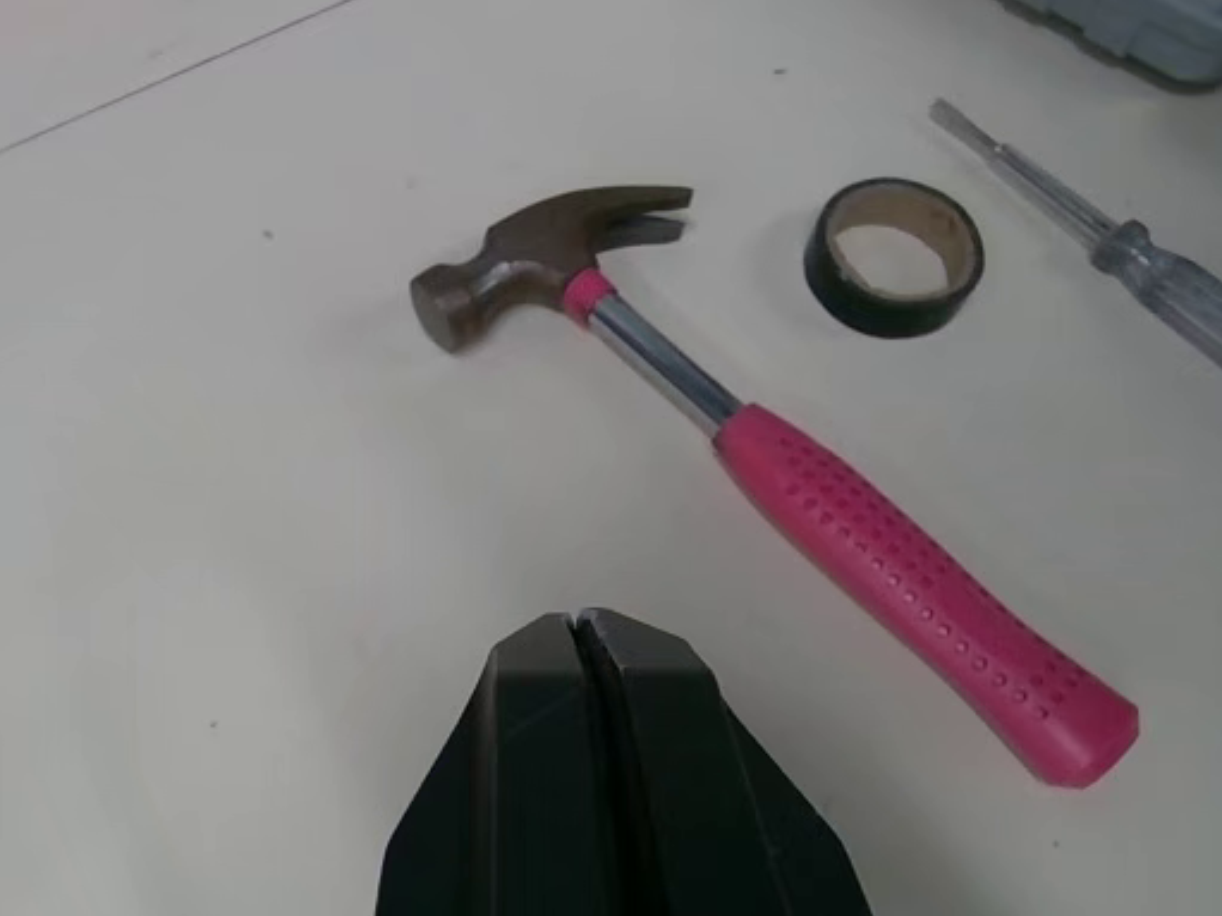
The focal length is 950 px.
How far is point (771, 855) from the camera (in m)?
0.064
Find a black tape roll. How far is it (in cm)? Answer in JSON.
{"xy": [888, 202], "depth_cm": 23.4}
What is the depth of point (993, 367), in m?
0.219
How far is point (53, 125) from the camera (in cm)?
26.7
